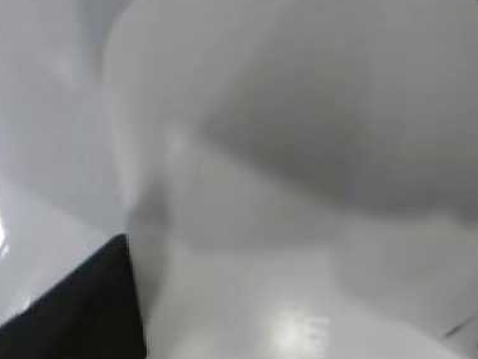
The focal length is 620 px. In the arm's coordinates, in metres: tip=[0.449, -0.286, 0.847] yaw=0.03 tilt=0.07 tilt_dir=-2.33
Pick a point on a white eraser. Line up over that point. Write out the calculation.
White eraser: at (309, 228)
Spot straight below the gripper: (311, 271)
Gap right in the picture ≈ 0.000 m
Gap up in the picture ≈ 0.017 m
Picture right, in the arm's axes = (cos(yaw), sin(yaw)) = (cos(0.03), sin(0.03)) = (1.000, 0.030)
Picture up, in the arm's axes = (-sin(yaw), cos(yaw)) = (-0.030, 1.000)
Move = gap right × picture right + gap up × picture up = 0.000 × (1.000, 0.030) + 0.017 × (-0.030, 1.000) = (-0.001, 0.017) m
Goal = tip + move = (0.449, -0.286) + (-0.001, 0.017) = (0.448, -0.269) m
Length of the move = √((-0.001)² + 0.017²) = 0.017 m
Lined up before moving (within 0.02 m)? 0.017 < 0.02, so yes
